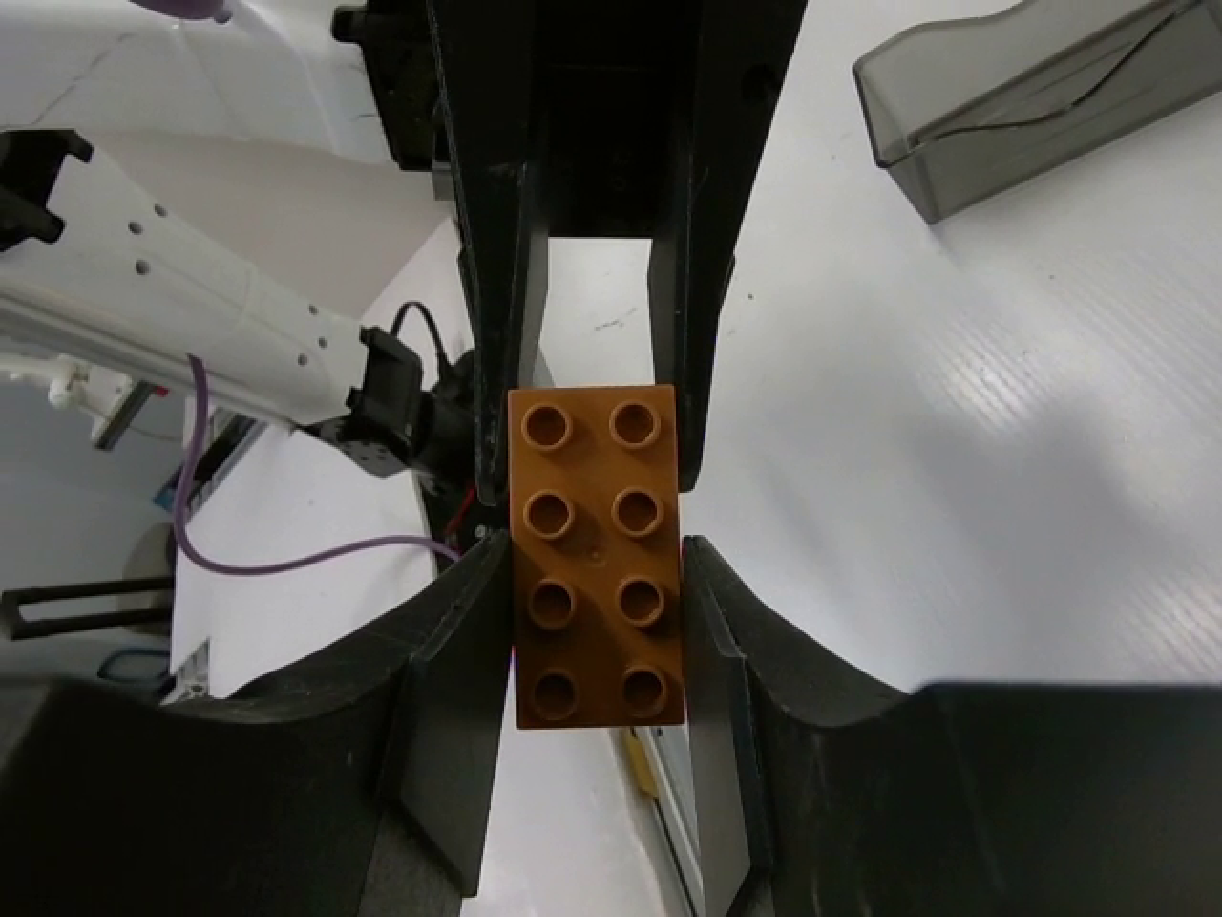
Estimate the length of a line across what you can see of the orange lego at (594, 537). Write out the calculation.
Actual size ≈ 6.2 cm
Edges: (590, 386), (601, 726)
Apparent size = √((601 − 590)² + (726 − 386)²) = 340 px
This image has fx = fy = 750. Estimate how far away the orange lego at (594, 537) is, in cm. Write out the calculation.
Depth = focal length × actual size ÷ apparent size = 750 × 6.2 ÷ 340 = 13.7 cm
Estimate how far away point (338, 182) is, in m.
0.71
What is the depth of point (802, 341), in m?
0.45
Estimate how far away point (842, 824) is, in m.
0.05
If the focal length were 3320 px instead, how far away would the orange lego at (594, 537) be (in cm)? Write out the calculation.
Depth = focal length × actual size ÷ apparent size = 3320 × 6.2 ÷ 340 = 60.5 cm
